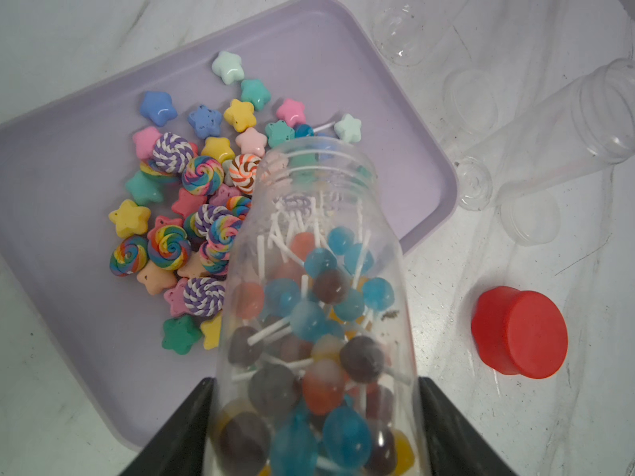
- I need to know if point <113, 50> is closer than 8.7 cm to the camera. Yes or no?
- no
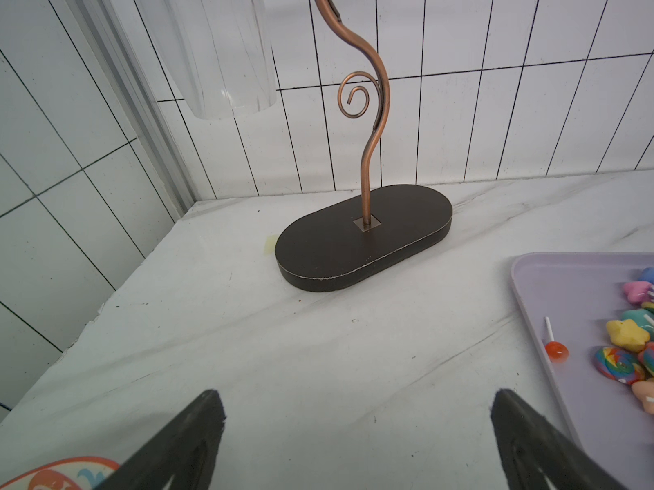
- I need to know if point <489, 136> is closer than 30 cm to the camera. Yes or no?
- no
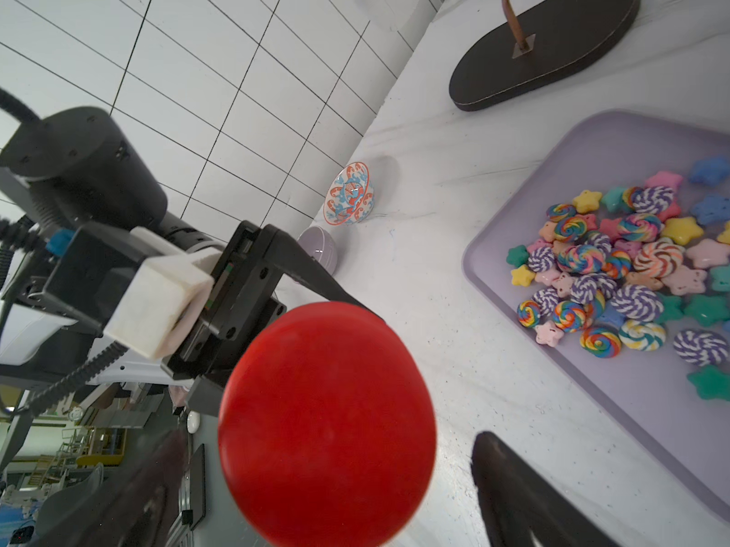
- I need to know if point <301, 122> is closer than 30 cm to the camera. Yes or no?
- no
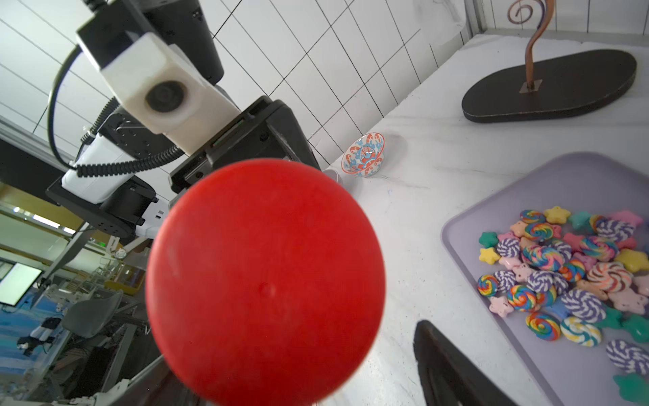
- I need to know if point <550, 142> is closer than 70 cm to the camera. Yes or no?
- yes
